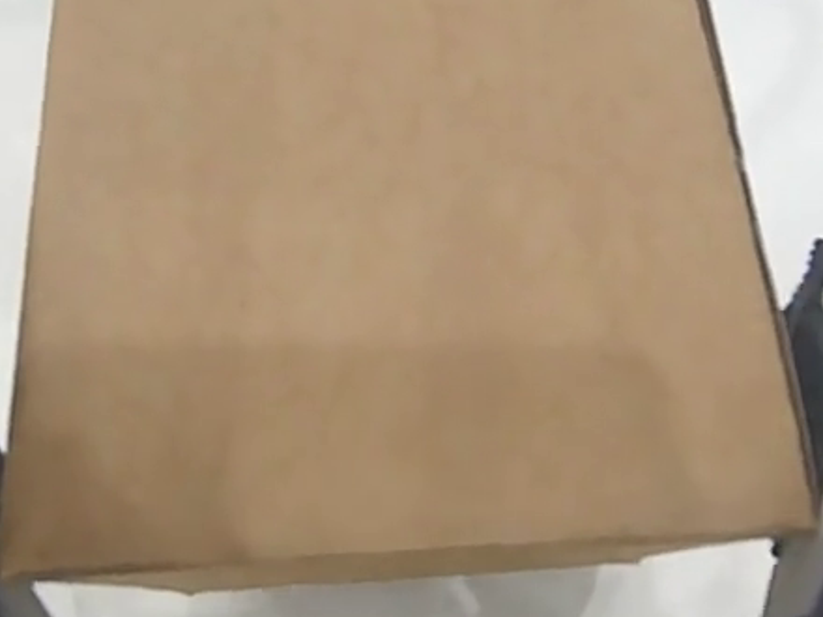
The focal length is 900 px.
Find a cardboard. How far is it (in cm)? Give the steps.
Location: (395, 270)
Edge pixels: (33, 201), (737, 160)
Span in pixels = √((737 - 33)² + (201 - 160)²) = 705 px
Actual span ≈ 8.0 cm
Depth = focal length · actual span / span in pixels = 900 · 8.0 / 705 = 10.2 cm
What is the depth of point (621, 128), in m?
0.104
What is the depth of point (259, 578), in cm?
9.3
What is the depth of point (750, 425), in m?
0.089
